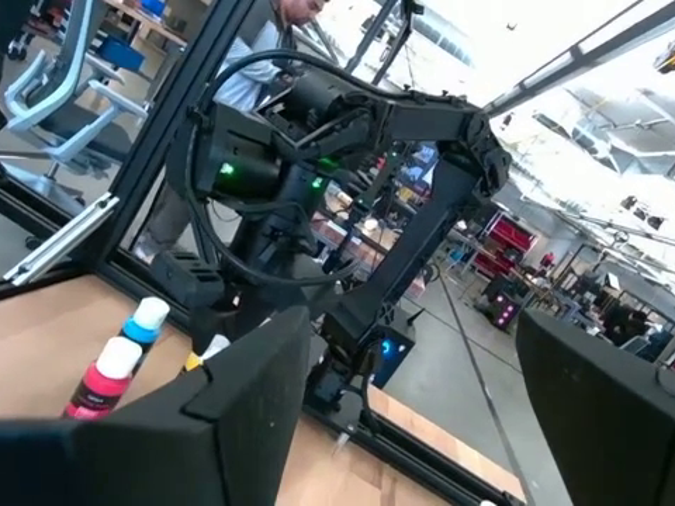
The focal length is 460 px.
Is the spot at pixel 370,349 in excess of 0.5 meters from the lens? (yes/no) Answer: Yes
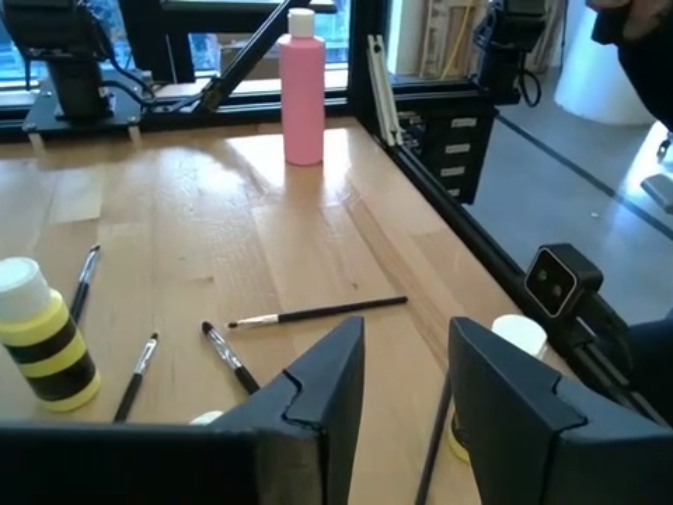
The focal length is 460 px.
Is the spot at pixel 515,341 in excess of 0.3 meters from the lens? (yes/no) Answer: No
